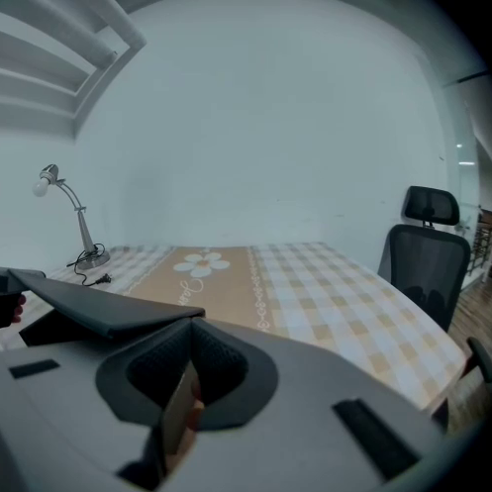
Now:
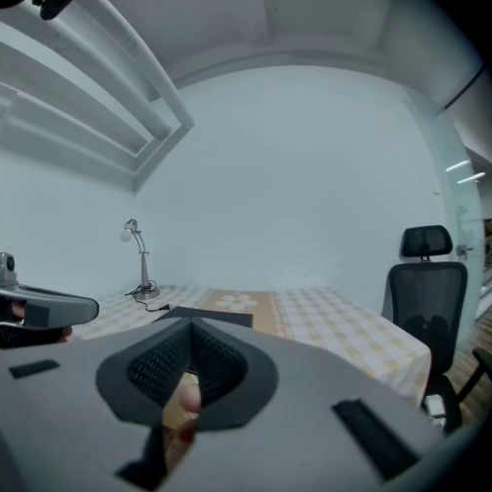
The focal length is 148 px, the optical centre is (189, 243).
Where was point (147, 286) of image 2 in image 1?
[93, 251]
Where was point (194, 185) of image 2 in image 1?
[143, 113]
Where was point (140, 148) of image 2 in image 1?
[80, 85]
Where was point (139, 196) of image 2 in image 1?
[79, 141]
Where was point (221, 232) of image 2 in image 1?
[180, 170]
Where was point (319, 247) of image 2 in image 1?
[312, 191]
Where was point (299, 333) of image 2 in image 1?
[295, 322]
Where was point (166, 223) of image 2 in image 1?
[112, 168]
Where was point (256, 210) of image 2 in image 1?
[228, 137]
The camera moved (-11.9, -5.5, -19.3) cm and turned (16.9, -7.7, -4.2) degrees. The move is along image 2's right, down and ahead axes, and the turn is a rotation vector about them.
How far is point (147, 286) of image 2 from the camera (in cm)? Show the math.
Same point in image 1: (93, 251)
Lens distortion: too large to triangulate
Estimated depth: about 79.8 cm
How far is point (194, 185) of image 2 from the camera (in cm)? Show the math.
Same point in image 1: (143, 113)
Lens distortion: too large to triangulate
Estimated depth: about 89.8 cm
